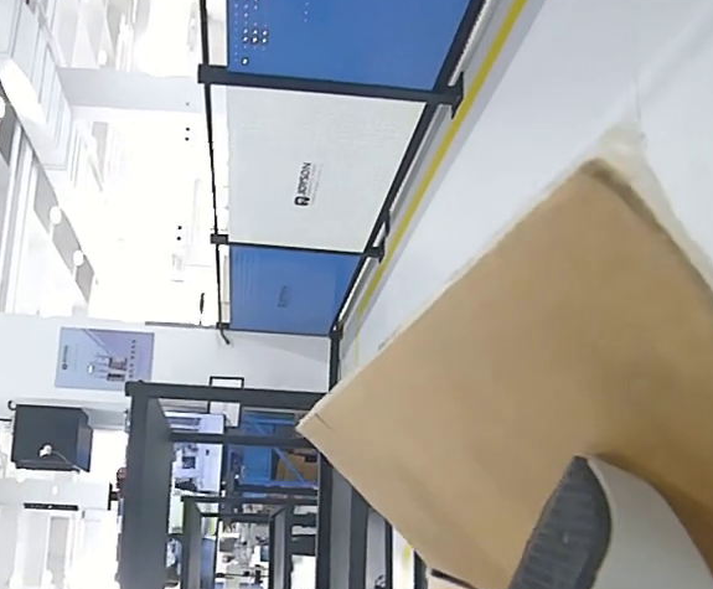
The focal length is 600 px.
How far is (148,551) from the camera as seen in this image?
811 mm

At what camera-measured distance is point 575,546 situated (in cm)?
8.3

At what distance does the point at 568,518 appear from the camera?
0.293ft

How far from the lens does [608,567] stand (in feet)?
0.24

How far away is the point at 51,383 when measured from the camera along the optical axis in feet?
13.29

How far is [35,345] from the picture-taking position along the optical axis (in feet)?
13.40

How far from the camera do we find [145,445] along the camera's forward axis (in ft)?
2.71
